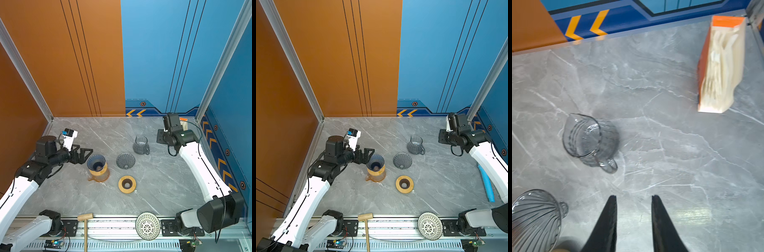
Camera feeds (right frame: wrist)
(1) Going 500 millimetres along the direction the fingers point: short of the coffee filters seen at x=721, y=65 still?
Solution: no
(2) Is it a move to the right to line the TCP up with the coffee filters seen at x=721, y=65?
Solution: yes
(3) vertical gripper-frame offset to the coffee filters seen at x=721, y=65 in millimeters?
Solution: 57 millimetres up.
